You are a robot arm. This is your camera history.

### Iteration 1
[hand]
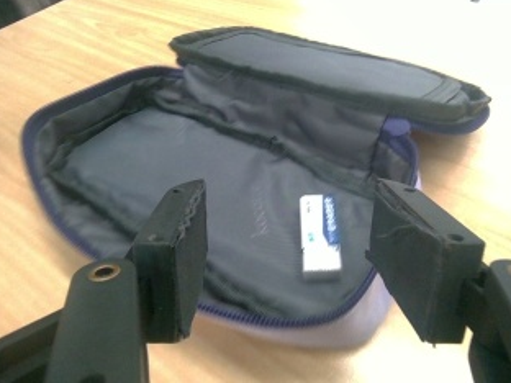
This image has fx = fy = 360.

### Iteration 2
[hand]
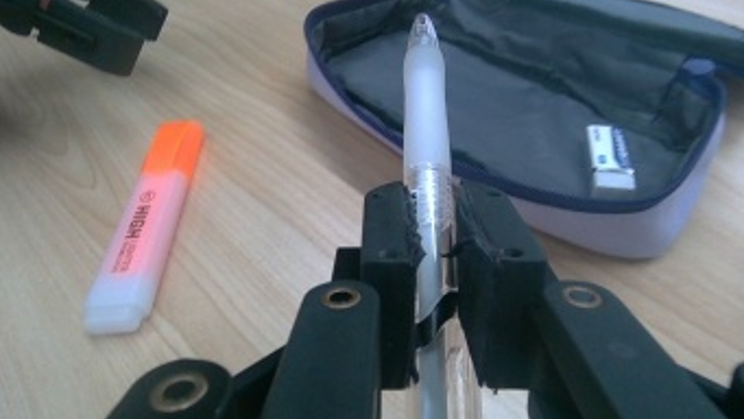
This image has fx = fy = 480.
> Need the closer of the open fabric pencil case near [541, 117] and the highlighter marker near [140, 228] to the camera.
Of the highlighter marker near [140, 228] and the open fabric pencil case near [541, 117], the one nearer the lens is the highlighter marker.
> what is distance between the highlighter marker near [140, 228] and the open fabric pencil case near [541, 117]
The vector from the highlighter marker near [140, 228] to the open fabric pencil case near [541, 117] has a length of 20.9cm.
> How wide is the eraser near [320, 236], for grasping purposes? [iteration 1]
The eraser near [320, 236] has a width of 1.7cm.
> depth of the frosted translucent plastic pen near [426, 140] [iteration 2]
The camera sees the frosted translucent plastic pen near [426, 140] at a depth of 10.0cm.
